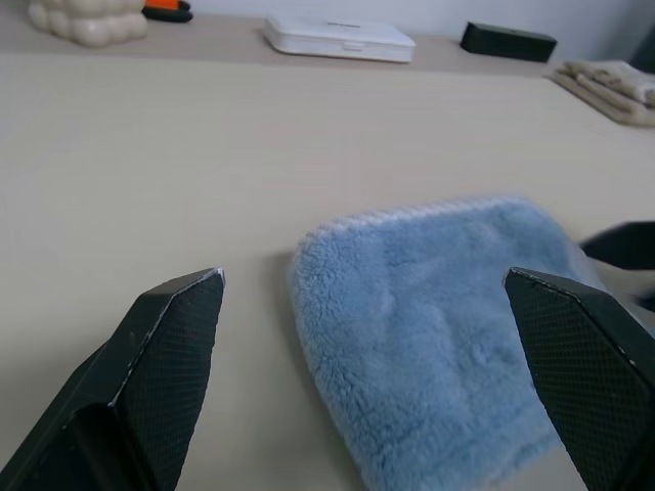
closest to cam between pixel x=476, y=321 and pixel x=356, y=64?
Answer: Pixel x=476, y=321
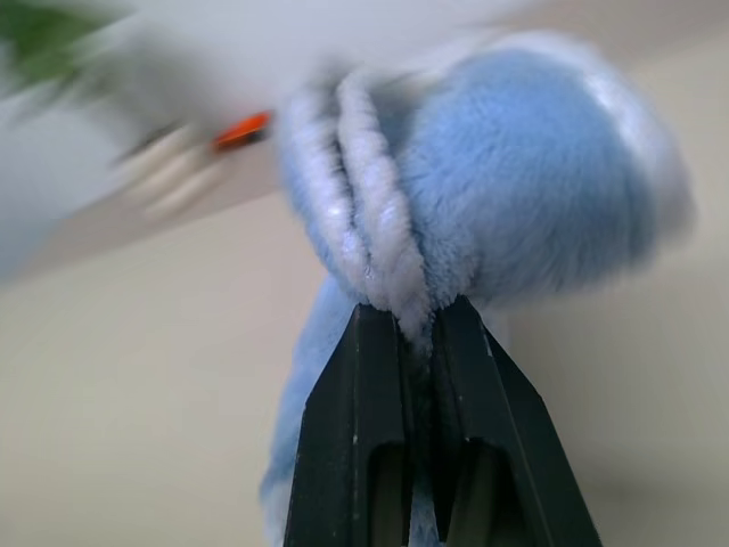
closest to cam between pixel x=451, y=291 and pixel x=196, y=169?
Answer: Pixel x=451, y=291
